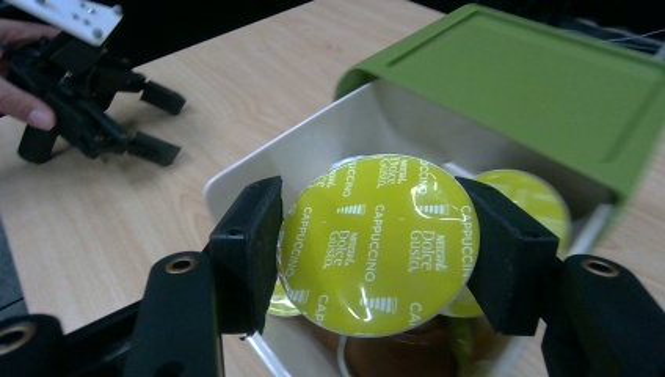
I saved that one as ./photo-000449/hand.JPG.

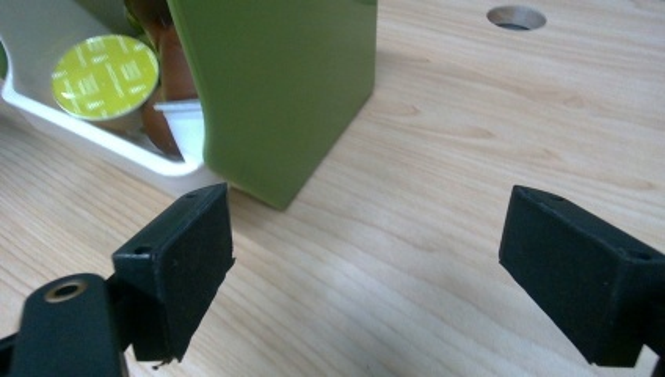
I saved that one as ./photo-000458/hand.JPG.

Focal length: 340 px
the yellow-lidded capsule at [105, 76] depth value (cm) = 17.9
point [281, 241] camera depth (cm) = 17.4
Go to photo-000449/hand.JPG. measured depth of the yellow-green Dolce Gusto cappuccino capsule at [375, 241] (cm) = 8.0
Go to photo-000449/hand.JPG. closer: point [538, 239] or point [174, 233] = point [538, 239]
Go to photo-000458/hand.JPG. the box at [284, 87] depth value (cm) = 14.3
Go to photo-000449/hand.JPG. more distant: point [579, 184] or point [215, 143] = point [215, 143]
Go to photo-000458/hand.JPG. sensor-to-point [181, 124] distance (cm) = 13.8
